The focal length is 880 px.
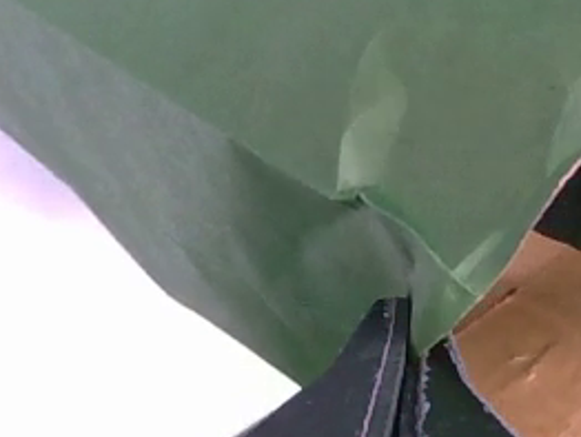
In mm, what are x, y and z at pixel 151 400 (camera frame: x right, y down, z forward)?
(-61, 83, 411)

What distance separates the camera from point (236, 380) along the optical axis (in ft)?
1.42

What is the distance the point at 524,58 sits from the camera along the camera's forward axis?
12.2 cm

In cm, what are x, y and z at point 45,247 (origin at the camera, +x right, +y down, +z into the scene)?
(-9.9, 1.2, 38.2)

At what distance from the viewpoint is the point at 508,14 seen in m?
0.13

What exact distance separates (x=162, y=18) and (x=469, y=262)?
0.07 m

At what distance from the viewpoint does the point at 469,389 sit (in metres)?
0.10

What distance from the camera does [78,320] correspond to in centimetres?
39.1

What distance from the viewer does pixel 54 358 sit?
0.39 metres

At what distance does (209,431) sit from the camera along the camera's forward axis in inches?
16.77

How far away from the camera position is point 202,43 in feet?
0.46

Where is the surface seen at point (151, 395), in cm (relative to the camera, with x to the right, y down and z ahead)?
(-6.1, 8.1, 41.1)

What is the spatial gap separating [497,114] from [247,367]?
33.1 cm

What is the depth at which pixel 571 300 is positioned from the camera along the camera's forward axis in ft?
0.74
